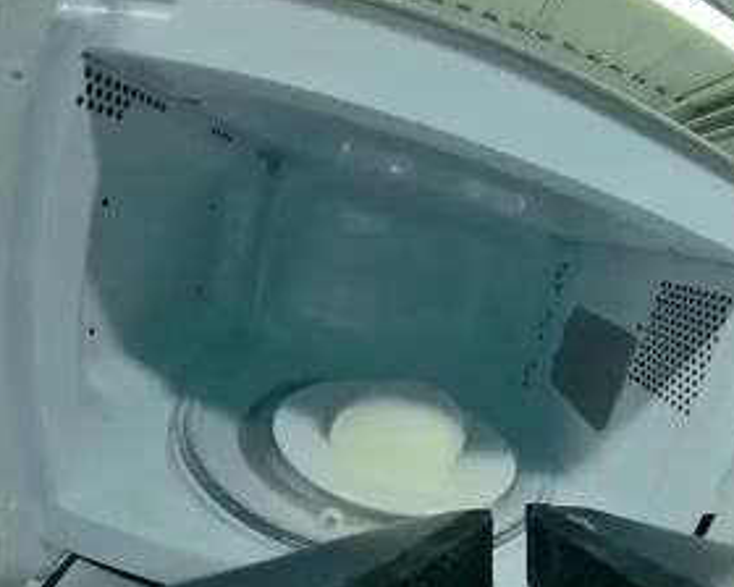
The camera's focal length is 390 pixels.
> how far away is pixel (182, 365) from the camera in this shot
27.7cm
> Tell me the distance between the dish near (394, 436) and the round turntable near (218, 462).
9.1cm
> distance from pixel (273, 58) to pixel (182, 365)?
22.8cm
> quick check: pixel (533, 404) or pixel (389, 486) closer to cam?
pixel (389, 486)
> The dish near (394, 436): more than 42cm from the lens or not? Reply YES or NO.
NO
> Is the round turntable near (218, 462) more in the foreground than pixel (546, 145)? Reply YES or NO.
NO
> In three-dimensional space, how far apart are pixel (360, 35) and pixel (273, 14)?
2.5cm
